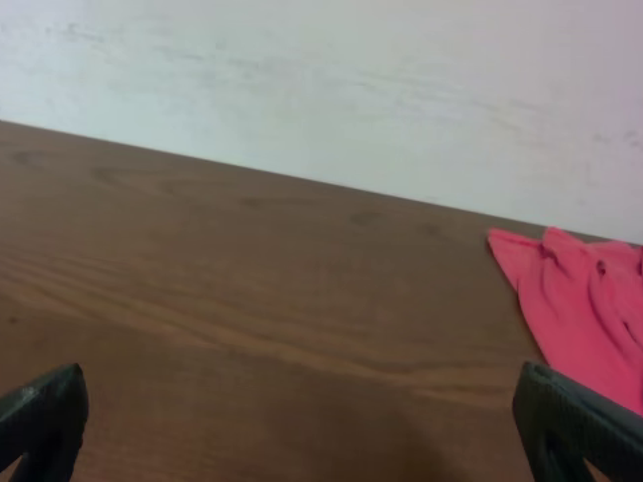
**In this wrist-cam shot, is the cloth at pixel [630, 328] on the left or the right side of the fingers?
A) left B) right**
B) right

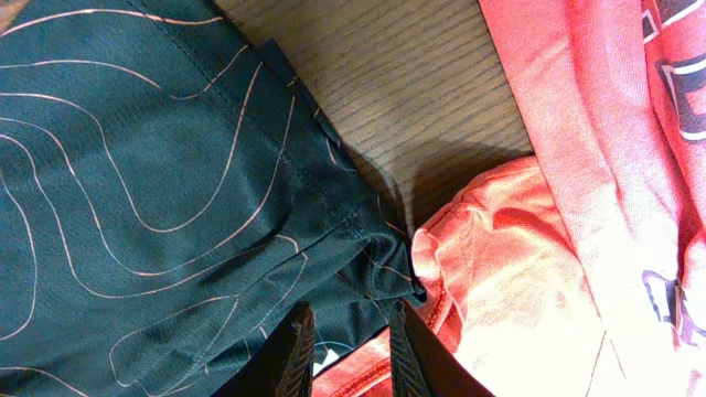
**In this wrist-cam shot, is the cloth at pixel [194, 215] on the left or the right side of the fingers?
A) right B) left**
B) left

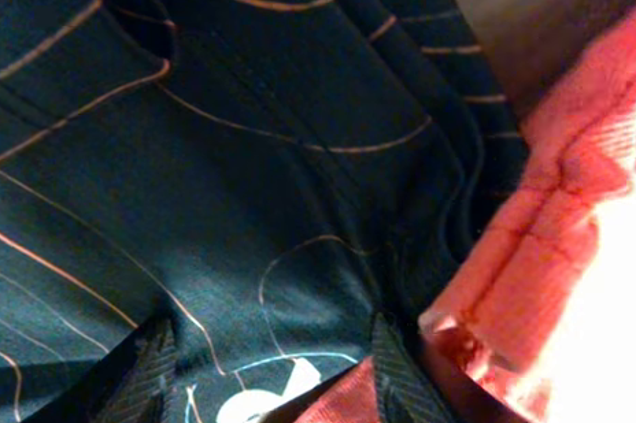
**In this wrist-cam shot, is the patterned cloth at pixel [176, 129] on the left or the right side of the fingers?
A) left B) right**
A) left

